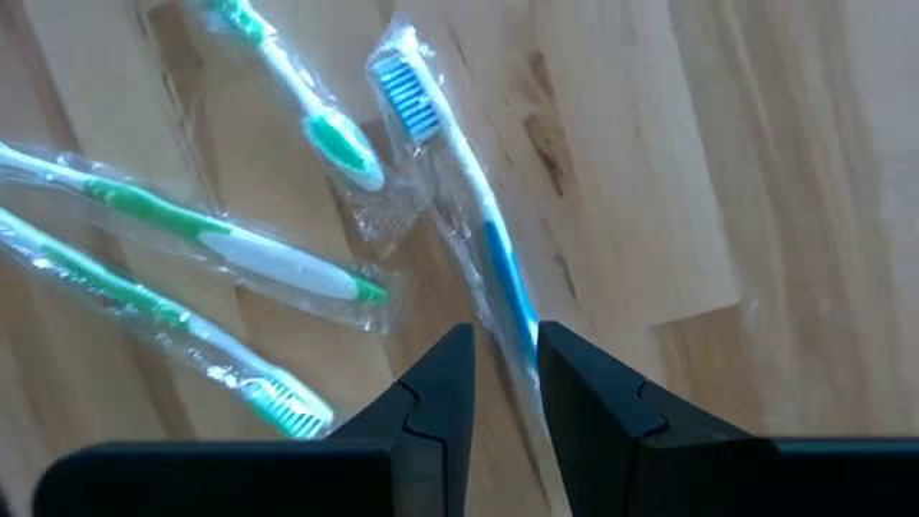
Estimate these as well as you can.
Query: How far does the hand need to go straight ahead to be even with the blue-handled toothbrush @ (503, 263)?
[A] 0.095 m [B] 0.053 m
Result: B
